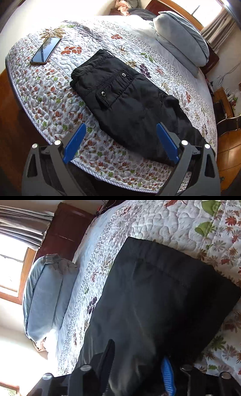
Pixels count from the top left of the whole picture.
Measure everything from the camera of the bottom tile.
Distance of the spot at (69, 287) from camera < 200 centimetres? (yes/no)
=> yes
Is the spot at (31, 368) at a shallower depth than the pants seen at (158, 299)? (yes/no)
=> no
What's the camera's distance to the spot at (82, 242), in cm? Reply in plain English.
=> The spot at (82, 242) appears at a camera distance of 152.5 centimetres.
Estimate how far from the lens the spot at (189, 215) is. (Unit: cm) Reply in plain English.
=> The estimated depth of the spot at (189, 215) from the camera is 14.0 centimetres.
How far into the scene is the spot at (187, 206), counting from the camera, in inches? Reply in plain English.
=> From where the picture was taken, the spot at (187, 206) is about 5.7 inches away.
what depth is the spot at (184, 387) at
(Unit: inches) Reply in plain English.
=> Seen from the camera, the spot at (184, 387) lies at a depth of 2.2 inches.
